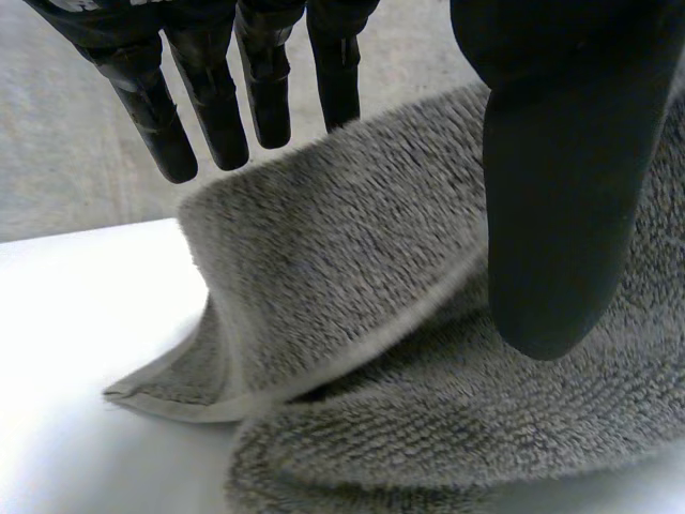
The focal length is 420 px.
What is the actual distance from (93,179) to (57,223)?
0.256 ft

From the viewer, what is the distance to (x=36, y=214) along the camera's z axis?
22.17 inches

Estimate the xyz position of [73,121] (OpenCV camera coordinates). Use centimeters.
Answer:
(-36.6, -18.8, 56.4)

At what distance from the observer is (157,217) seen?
0.66 m

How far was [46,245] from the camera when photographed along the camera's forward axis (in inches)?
20.94

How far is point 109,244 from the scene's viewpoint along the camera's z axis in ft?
1.72

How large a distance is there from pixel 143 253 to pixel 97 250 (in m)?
0.07

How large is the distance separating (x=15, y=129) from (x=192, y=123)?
22.4cm

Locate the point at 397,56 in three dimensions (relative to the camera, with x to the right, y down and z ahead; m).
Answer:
(0.112, -0.425, 0.869)

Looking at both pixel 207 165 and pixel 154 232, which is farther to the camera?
pixel 207 165

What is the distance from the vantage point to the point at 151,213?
651 millimetres

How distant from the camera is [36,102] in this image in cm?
53.6

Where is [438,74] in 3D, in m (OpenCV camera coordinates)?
(0.214, -0.421, 0.944)

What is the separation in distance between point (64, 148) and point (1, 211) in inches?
4.44

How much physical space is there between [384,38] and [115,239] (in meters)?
0.64

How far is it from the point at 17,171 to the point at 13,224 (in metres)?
0.07

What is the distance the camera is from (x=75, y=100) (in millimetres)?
560

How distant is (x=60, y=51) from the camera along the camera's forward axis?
53.9 centimetres

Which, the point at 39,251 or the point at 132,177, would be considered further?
the point at 132,177

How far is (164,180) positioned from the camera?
652mm
